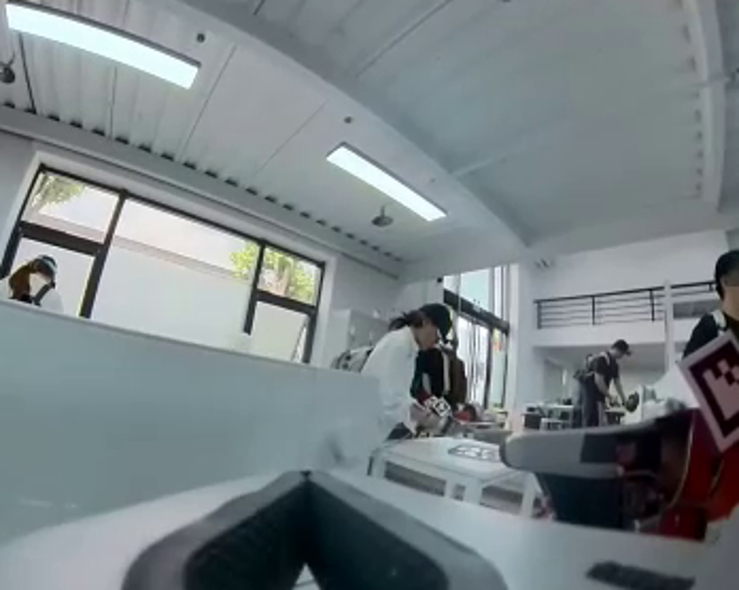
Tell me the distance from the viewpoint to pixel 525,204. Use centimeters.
305.9 centimeters.

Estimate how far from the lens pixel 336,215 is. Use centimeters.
365.9 centimeters.

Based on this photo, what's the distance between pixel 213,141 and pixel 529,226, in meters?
3.260 meters.

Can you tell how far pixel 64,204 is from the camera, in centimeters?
212.5 centimeters.

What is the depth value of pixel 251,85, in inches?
75.4 inches.

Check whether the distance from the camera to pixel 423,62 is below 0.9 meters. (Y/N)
N.

